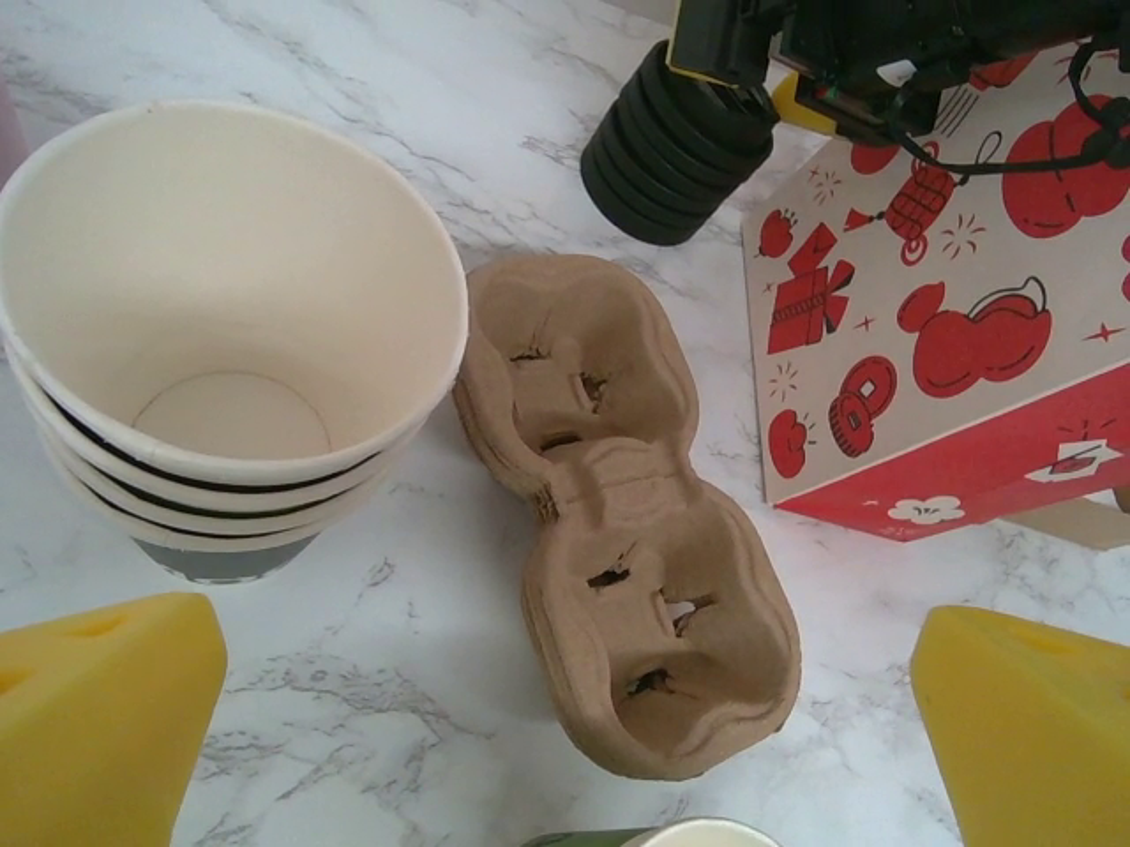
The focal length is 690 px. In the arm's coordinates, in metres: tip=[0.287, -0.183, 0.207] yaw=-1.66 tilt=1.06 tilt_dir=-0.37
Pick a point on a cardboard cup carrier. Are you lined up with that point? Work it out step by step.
Cardboard cup carrier: pixel (617, 584)
Where the gripper would land, going straight down: (332, 720)
Error right in the picture ≈ 0.107 m
Error up in the picture ≈ 0.058 m
Picture right, in the arm's axes = (cos(yaw), sin(yaw)) = (cos(-1.66), sin(-1.66)) = (-0.089, -0.996)
Picture up, in the arm's axes = (-sin(yaw), cos(yaw)) = (0.996, -0.089)
Move = error right × picture right + error up × picture up = 0.107 × (-0.089, -0.996) + 0.058 × (0.996, -0.089) = (0.048, -0.112) m
Goal = tip + move = (0.287, -0.183) + (0.048, -0.112) = (0.335, -0.295) m
Length of the move = √(0.048² + (-0.112)²) = 0.122 m
Lined up (within 0.02 m)? 0.122 ≥ 0.02, so no
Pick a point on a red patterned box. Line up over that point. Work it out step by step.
Red patterned box: pixel (954, 337)
Where the gripper would land, going straight down: (332, 720)
Error right in the picture ≈ 0.216 m
Error up in the picture ≈ 0.155 m
Picture right, in the arm's axes = (cos(yaw), sin(yaw)) = (cos(-1.66), sin(-1.66)) = (-0.089, -0.996)
Picture up, in the arm's axes = (-sin(yaw), cos(yaw)) = (0.996, -0.089)
Move = error right × picture right + error up × picture up = 0.216 × (-0.089, -0.996) + 0.155 × (0.996, -0.089) = (0.135, -0.229) m
Goal = tip + move = (0.287, -0.183) + (0.135, -0.229) = (0.422, -0.412) m
Length of the move = √(0.135² + (-0.229)²) = 0.266 m
Lined up before moving (within 0.02 m)? 0.266 ≥ 0.02, so no
